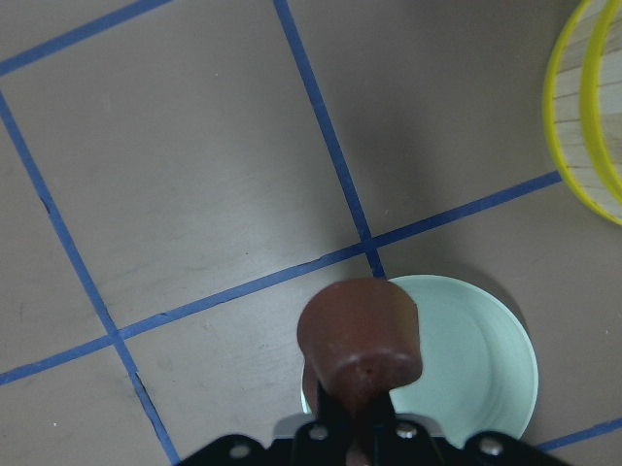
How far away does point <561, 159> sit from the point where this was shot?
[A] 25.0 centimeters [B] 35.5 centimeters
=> [B]
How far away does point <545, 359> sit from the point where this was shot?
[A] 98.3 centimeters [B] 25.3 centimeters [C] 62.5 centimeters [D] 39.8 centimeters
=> [D]
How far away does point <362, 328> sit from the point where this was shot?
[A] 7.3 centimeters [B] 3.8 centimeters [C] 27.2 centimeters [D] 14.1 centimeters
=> [D]
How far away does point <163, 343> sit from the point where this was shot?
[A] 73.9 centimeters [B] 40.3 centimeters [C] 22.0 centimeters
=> [B]
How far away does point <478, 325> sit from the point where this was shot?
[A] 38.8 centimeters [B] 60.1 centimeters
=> [A]
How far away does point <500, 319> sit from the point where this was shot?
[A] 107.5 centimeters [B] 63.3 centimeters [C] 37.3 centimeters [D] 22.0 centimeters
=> [C]
